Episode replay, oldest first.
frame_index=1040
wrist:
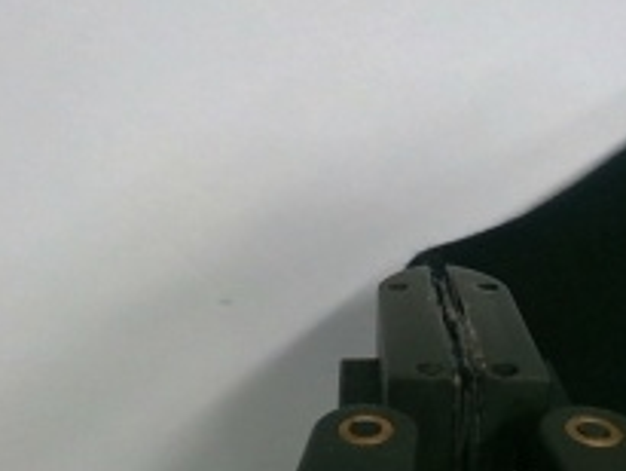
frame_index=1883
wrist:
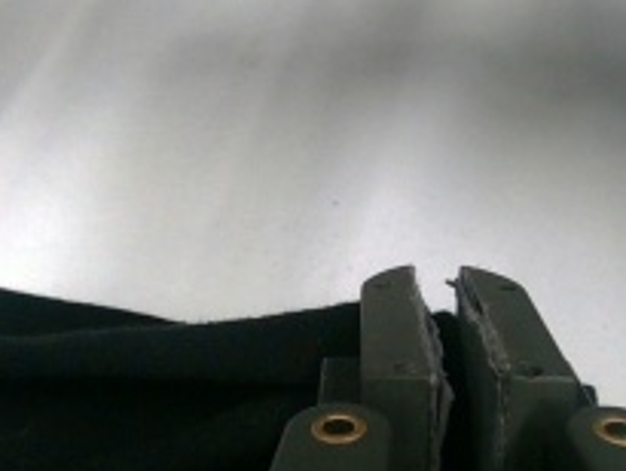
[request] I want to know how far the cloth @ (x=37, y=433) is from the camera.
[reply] 134 mm
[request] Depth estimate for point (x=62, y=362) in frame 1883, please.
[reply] 145 mm
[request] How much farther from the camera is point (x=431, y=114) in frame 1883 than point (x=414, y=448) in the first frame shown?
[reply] 129 mm
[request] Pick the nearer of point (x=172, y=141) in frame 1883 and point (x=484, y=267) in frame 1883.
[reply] point (x=484, y=267) in frame 1883
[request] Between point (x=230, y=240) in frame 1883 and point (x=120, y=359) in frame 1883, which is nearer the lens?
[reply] point (x=120, y=359) in frame 1883
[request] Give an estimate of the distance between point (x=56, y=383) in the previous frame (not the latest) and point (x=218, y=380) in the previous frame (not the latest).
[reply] 33 mm
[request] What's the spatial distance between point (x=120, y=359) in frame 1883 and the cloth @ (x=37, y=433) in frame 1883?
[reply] 21 mm
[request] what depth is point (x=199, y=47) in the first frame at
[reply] 182 mm
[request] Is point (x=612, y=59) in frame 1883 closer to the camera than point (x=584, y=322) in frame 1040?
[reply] no
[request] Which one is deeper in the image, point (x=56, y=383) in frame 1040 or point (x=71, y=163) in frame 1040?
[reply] point (x=71, y=163) in frame 1040
